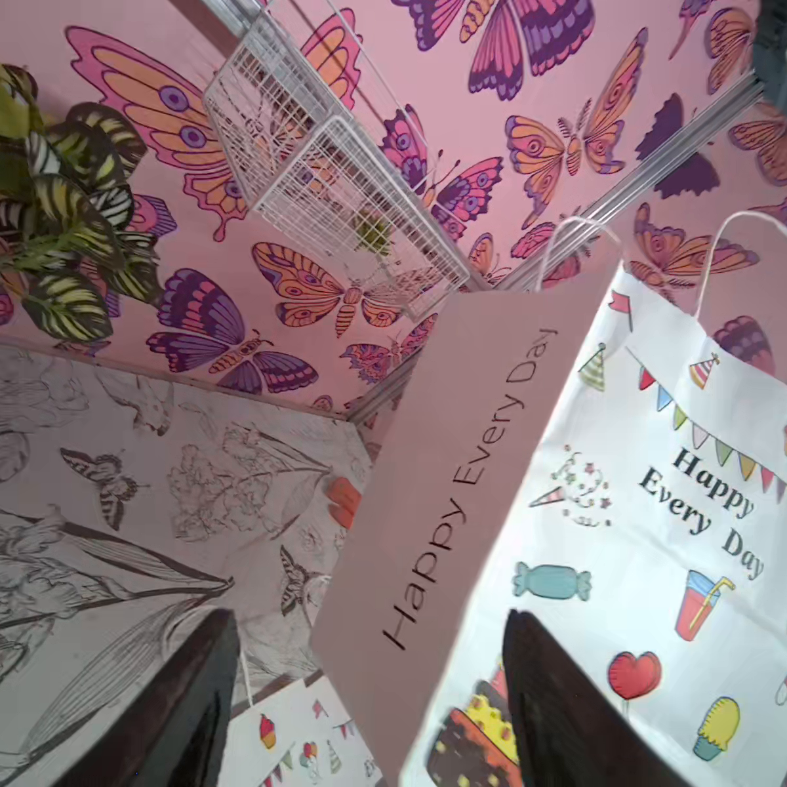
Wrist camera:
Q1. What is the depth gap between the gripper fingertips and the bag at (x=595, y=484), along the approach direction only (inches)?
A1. Something like 3.4 inches.

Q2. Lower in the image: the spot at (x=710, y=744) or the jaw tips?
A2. The spot at (x=710, y=744) is lower in the image.

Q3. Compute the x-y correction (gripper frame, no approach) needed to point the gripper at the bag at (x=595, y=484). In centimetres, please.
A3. It's 9.2 centimetres right and 3.1 centimetres down in the gripper's frame.

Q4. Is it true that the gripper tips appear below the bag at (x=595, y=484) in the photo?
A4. Yes.

